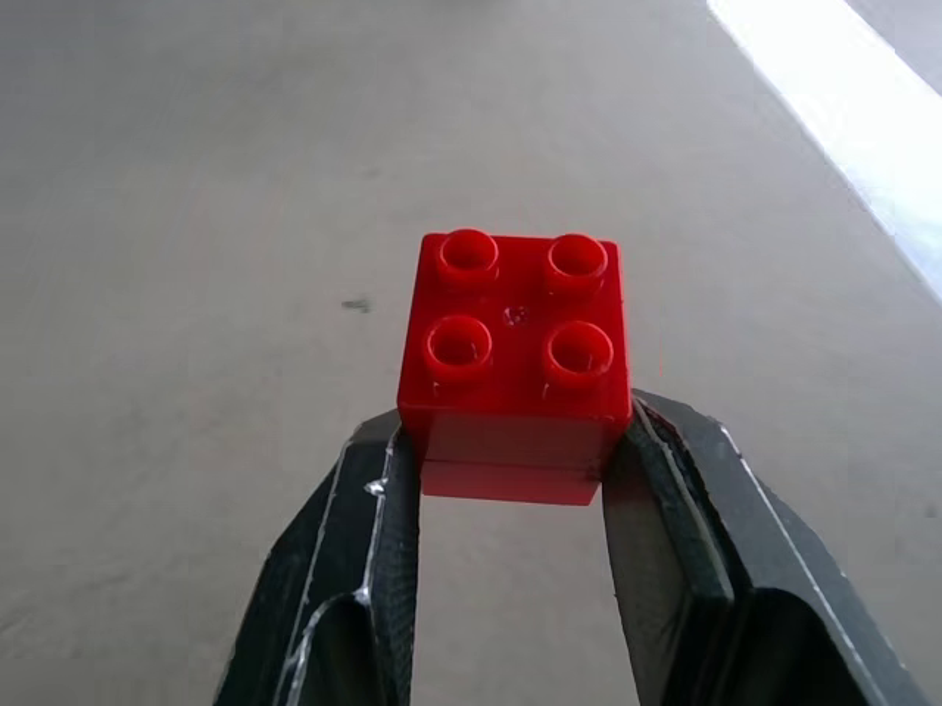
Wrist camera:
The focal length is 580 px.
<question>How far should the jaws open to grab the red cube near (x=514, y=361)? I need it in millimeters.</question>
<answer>31mm</answer>
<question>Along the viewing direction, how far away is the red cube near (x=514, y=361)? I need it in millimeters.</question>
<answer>81mm</answer>
